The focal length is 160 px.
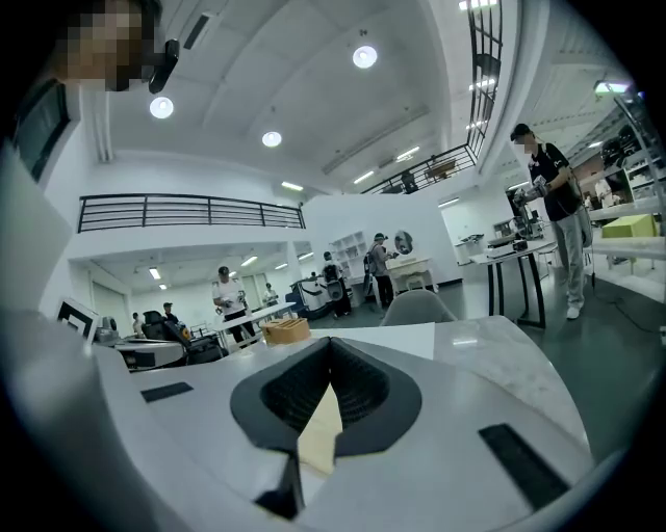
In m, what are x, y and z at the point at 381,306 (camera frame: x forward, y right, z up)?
(3.397, 1.098, -0.991)

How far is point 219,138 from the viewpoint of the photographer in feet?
11.11

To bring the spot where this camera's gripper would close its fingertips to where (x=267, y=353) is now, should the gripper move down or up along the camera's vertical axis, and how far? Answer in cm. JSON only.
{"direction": "down", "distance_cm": 38.3}

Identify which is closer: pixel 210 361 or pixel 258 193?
pixel 210 361

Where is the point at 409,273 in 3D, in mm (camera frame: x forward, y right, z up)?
(3281, 1704, -255)

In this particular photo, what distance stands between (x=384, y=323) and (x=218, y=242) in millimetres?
3781

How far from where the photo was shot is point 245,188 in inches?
165.44

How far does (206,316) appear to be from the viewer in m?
5.73

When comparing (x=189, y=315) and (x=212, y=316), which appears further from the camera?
(x=212, y=316)

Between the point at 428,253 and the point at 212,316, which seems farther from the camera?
the point at 212,316

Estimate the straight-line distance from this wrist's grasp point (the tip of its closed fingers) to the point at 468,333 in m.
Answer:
0.50

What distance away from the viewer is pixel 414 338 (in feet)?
1.51

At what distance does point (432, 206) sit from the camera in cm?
317.8

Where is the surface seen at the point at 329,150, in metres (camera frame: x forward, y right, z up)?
(5.881, -0.151, 4.821)

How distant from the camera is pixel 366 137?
5537mm

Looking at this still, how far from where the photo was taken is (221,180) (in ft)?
11.84

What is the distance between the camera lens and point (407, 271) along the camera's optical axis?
3.31 m

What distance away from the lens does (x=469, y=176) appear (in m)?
3.52

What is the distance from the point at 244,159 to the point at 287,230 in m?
2.74

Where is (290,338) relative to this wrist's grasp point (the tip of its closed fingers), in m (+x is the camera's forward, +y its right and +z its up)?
(0.600, -0.197, -0.317)

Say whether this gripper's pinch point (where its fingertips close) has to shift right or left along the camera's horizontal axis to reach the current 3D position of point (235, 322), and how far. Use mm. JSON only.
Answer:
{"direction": "left", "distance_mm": 1237}

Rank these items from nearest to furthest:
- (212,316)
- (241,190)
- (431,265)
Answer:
(431,265) → (241,190) → (212,316)

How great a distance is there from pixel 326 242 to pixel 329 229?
434mm

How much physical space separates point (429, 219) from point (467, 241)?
2.72m

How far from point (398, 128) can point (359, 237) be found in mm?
5212

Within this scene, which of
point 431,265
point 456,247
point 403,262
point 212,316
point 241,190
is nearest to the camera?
point 431,265

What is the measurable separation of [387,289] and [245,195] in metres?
4.72
